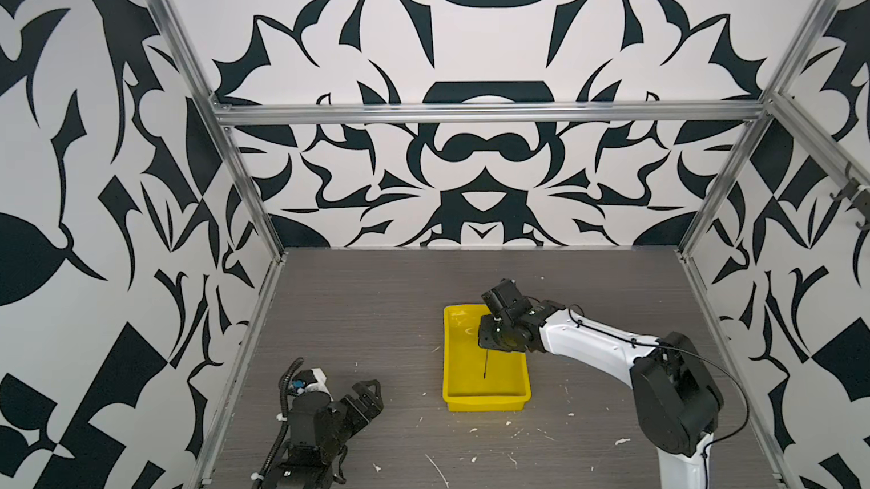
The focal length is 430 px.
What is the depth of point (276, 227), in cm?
122.0
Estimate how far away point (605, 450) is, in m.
0.871
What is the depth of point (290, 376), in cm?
62.3
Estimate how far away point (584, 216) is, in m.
1.202
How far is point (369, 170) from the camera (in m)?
1.084
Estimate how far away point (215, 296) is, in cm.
100.0
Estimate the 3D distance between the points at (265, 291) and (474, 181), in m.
0.657
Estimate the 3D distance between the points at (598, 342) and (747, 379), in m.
0.662
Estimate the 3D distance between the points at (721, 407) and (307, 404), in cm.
57.3
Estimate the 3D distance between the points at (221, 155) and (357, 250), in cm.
40.4
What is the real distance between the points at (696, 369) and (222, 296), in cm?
98.2
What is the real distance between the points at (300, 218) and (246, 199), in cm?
13.8
